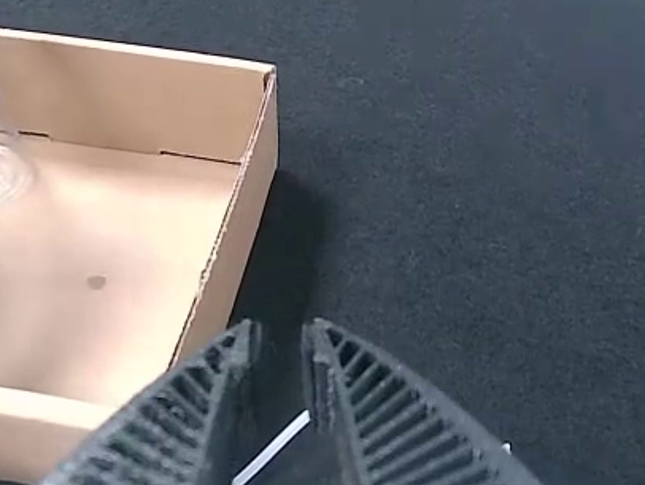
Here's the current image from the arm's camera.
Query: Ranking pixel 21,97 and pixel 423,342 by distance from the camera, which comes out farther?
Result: pixel 21,97
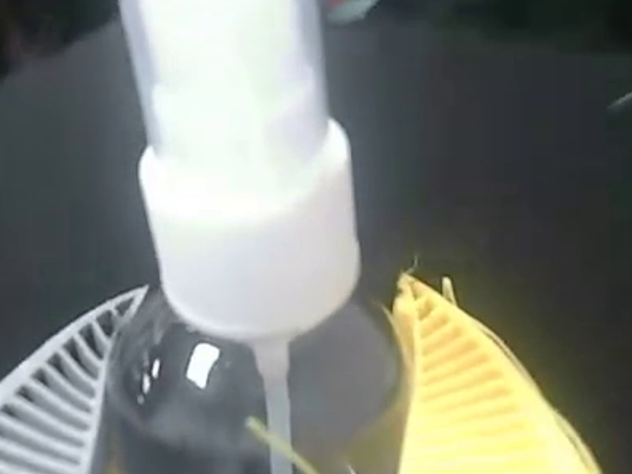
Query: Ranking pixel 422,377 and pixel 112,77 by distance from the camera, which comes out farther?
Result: pixel 112,77
